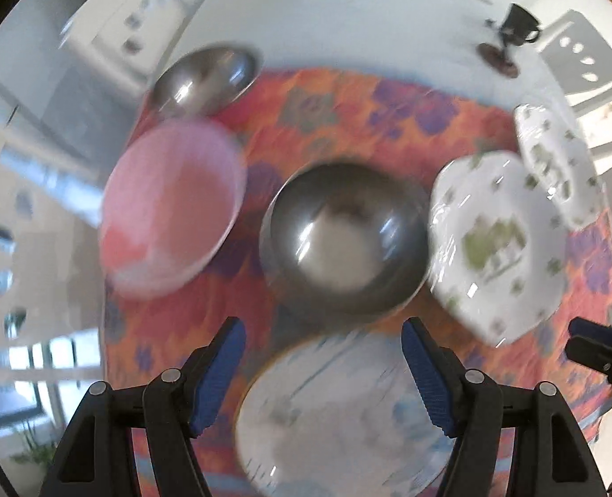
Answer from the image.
### depth check: the small stand at (498, 62) vs the pink bowl at (170, 216), which is farther
Return JSON.
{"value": "small stand"}

### what is distance of the white table at (370, 20) to the camera
[millimetres] Return JSON.
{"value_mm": 292}

### Depth of the silver steel bowl at (205, 78) from the viewer? [millimetres] Return JSON.
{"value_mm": 255}

### Is it more than 27 mm from the camera to the spot at pixel (517, 400)? Return JSON.
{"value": true}

### is the spot at pixel (422, 145) behind the blue steel bowl at (348, 238) depth-wise
Return JSON.
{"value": true}

